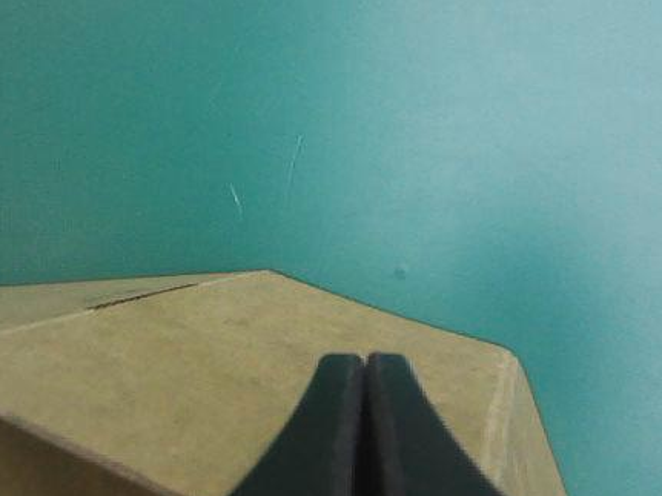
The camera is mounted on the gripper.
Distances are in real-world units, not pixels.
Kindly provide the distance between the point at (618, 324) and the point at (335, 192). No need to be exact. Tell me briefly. About 118 mm, straight-line.
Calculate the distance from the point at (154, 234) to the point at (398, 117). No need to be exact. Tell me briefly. Somewhere around 115 mm.
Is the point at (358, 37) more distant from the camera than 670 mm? No
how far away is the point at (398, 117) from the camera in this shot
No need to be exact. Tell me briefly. Roughly 296 mm from the viewpoint.
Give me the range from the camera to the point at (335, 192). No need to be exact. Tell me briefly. That's 304 mm.
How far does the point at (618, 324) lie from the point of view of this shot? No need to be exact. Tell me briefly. 277 mm.
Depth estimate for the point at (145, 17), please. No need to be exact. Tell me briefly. 323 mm, roughly.
